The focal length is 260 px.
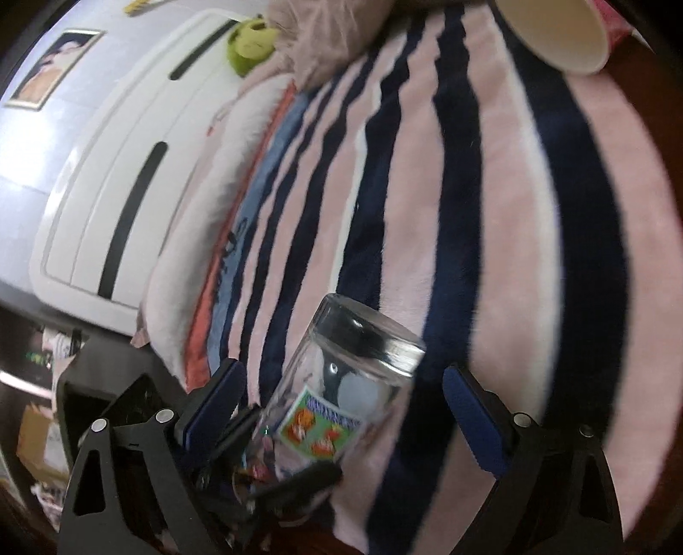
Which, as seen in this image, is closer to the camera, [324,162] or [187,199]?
[324,162]

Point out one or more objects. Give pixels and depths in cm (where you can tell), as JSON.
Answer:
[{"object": "cup", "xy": [337, 384], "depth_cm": 10.6}, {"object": "white headboard", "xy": [106, 170]}]

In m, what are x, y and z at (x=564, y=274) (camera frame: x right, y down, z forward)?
(0.088, -0.007, 0.076)

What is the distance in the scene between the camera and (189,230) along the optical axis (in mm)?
357

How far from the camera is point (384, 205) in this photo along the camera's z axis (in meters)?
0.165

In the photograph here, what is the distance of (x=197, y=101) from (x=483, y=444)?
1112 millimetres

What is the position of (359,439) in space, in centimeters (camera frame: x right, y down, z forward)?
(0.9, 6.9, 11.0)

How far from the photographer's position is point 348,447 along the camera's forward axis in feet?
0.357

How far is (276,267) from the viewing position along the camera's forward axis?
0.248 m

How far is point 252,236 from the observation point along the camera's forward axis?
1.058 ft

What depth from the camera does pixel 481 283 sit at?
107 mm

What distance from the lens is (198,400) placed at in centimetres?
7.4

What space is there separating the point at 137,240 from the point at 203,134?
0.426m

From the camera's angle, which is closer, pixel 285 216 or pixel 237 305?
pixel 285 216

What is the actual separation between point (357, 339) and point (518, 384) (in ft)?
0.231

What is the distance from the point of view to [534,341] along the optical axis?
3.22 inches

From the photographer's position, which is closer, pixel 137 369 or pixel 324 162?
pixel 324 162

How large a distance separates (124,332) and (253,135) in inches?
26.69
